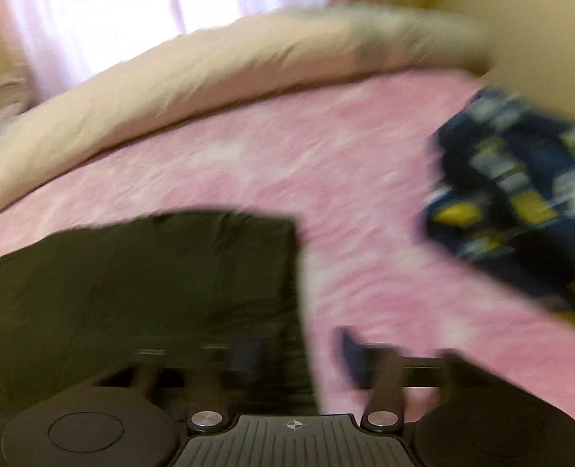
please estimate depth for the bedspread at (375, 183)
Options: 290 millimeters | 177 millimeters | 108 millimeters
290 millimeters
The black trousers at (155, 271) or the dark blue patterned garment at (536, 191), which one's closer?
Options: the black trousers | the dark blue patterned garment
the dark blue patterned garment
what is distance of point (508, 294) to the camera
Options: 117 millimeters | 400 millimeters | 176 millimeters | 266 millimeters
176 millimeters
